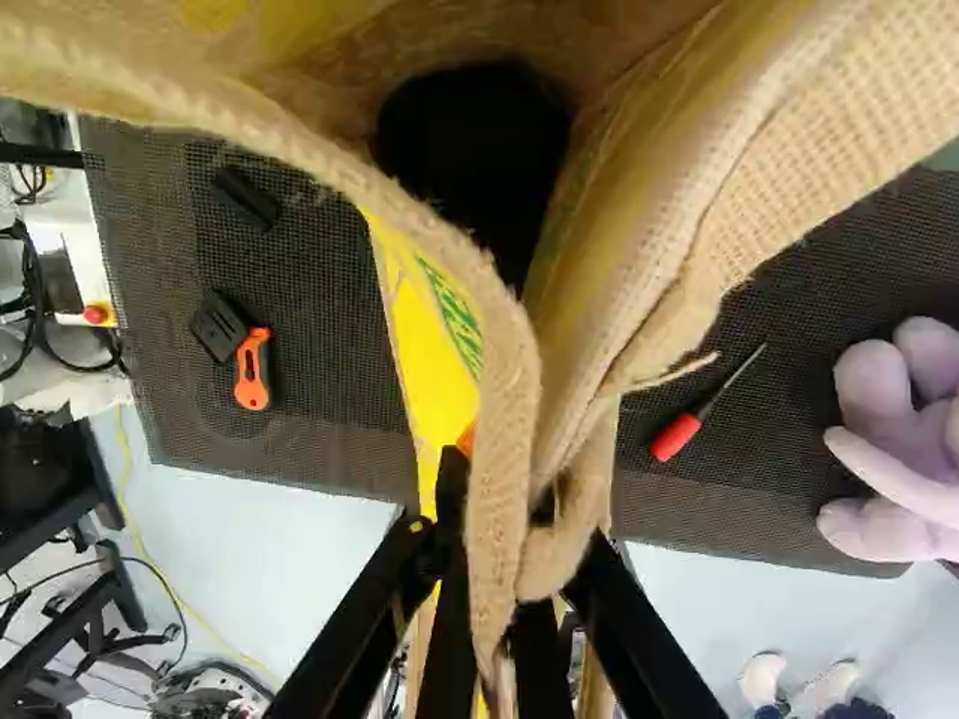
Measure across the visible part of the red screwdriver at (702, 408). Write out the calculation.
Physical size ≈ 17.7 cm
Opposite edges: (654, 456), (767, 344)
Size in pixels = √((767 − 654)² + (456 − 344)²) = 159 px
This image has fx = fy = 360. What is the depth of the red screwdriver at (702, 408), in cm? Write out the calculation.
Depth = focal length × physical size / size in pixels = 360 × 17.7 / 159 = 40.1 cm
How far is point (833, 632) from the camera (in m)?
1.485
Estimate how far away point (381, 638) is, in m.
0.100
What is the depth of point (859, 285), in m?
0.366
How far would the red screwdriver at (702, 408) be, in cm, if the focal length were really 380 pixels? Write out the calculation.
Depth = focal length × physical size / size in pixels = 380 × 17.7 / 159 = 42.3 cm
